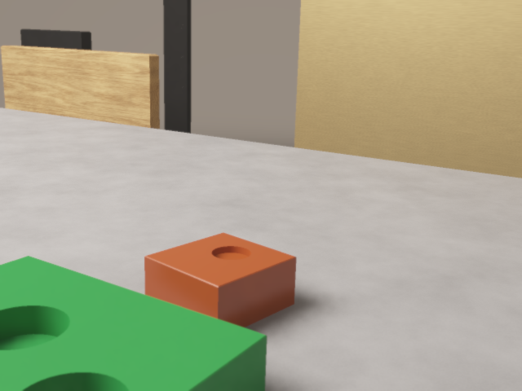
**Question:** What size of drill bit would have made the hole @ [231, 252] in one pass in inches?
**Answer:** 0.9 inches.

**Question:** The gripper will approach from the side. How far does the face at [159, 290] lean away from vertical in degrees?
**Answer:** 0 degrees.

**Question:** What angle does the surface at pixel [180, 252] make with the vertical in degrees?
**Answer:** 90 degrees.

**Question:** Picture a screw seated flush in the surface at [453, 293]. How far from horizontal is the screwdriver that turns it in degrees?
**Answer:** 90 degrees.

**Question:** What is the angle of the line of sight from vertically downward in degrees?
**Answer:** 75 degrees.

